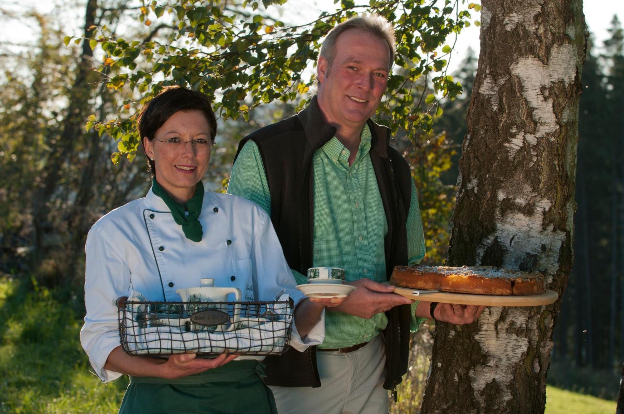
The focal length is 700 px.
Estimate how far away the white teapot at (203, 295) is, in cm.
223.4
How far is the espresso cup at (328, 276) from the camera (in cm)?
236.7
